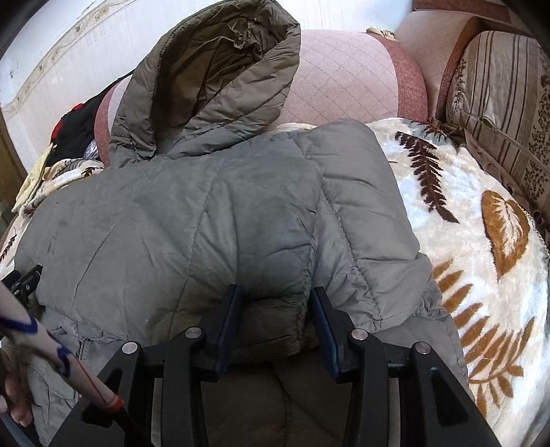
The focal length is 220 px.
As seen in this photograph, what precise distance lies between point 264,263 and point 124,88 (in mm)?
550

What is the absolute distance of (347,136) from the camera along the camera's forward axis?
172 mm

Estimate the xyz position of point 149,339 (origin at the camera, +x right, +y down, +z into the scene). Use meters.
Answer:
(-0.064, 0.058, 0.087)

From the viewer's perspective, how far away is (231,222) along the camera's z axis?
117 mm

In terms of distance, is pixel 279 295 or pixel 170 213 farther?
pixel 170 213

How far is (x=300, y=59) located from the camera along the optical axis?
12.62 inches

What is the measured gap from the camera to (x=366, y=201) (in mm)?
131

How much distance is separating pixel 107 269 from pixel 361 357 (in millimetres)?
138

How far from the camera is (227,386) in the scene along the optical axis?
0.289ft

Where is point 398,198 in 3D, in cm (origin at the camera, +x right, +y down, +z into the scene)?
(8.9, -1.9, 14.0)

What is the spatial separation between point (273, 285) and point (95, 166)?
0.600 metres

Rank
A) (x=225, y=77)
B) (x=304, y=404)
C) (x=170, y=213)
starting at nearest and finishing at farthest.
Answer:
(x=304, y=404) → (x=170, y=213) → (x=225, y=77)

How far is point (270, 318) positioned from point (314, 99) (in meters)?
0.385

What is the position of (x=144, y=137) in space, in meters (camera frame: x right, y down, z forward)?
(-0.194, -0.131, 0.267)

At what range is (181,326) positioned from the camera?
9.3cm

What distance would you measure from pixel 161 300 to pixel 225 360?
5.3 cm

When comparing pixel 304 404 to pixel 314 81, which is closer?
pixel 304 404

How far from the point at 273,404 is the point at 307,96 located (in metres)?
0.427

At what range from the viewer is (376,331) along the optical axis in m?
0.095

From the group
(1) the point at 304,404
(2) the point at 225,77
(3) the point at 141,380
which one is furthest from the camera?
(2) the point at 225,77

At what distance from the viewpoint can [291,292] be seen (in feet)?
0.331

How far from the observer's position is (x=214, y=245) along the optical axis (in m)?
0.111
